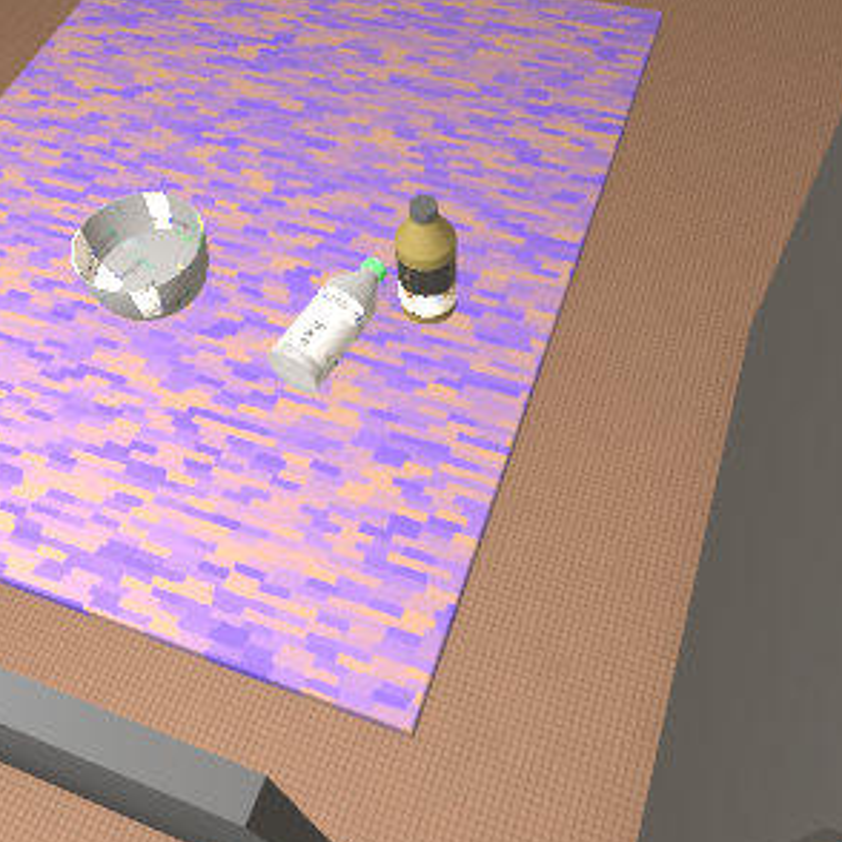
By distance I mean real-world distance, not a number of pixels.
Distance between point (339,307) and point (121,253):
12.7 inches
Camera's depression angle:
59 deg
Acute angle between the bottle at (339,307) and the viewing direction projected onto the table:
35 deg
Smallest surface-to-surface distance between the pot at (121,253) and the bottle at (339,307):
5.6 inches
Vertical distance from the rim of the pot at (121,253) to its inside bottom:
2.3 inches
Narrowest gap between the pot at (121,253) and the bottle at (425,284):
9.1 inches
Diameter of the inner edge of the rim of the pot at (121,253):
6.0 inches
